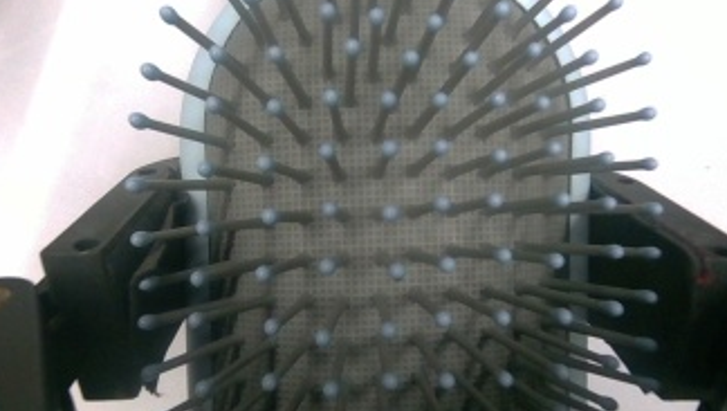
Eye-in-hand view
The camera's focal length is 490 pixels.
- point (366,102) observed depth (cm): 9.2
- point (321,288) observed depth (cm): 9.0
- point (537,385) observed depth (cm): 9.3
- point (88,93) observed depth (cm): 16.3
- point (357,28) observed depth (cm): 9.0
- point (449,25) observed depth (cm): 9.4
